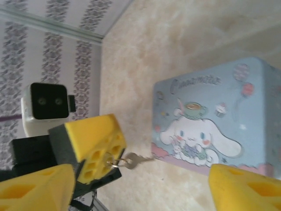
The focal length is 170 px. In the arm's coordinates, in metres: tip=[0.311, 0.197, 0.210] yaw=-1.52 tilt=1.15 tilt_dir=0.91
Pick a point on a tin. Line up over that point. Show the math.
Tin: at (210, 123)
Where the gripper would land: (257, 158)
Offset right in the image: about -0.046 m
Offset up in the image: about 0.036 m
Image right, in the arm's axes = (cos(yaw), sin(yaw)) = (cos(-1.52), sin(-1.52)) = (0.051, -0.999)
Image up, in the arm's axes = (-sin(yaw), cos(yaw)) = (0.999, 0.051)
Move = offset right * image right + offset up * image up = -0.046 * (0.051, -0.999) + 0.036 * (0.999, 0.051) = (0.034, 0.048) m
Target = tip + move = (0.311, 0.197) + (0.034, 0.048) = (0.345, 0.245) m
Distance to move = sqrt(0.034^2 + 0.048^2) = 0.059 m
Lined up before moving (within 0.02 m)? 0.059 >= 0.02, so no
